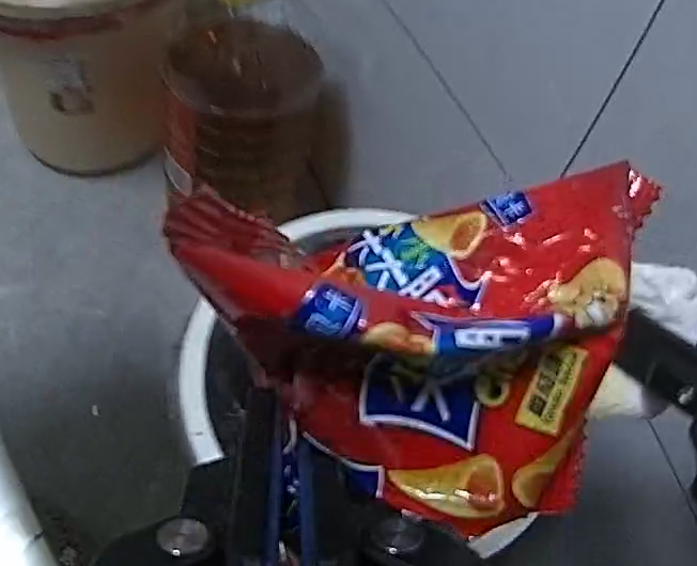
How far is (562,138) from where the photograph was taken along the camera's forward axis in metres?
0.38

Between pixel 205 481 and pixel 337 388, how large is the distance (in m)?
0.03

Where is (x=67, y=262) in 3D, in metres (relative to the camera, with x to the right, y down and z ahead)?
(-0.308, -0.020, 0.678)

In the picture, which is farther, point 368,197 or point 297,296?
point 368,197

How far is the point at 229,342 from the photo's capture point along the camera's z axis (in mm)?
420

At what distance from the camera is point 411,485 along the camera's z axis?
0.343 feet

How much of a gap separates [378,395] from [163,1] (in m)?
0.56

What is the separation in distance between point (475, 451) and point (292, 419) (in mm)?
31

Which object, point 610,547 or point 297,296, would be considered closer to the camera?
point 297,296

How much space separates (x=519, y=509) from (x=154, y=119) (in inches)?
26.84

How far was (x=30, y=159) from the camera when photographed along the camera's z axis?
2.429 ft

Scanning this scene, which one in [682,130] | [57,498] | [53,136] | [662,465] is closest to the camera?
[682,130]

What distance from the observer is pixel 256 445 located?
0.10m

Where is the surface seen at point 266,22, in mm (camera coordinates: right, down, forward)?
(-78, -257, 612)

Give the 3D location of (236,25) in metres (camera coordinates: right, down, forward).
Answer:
(-0.106, -0.249, 0.594)

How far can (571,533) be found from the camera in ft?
1.51

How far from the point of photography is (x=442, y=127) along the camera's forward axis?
20.09 inches

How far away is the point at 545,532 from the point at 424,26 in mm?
418

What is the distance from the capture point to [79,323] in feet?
2.11

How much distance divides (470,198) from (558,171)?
110mm

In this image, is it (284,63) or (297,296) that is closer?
(297,296)

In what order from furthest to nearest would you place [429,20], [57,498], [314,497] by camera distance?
[57,498]
[429,20]
[314,497]

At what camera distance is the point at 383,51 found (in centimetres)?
56.5
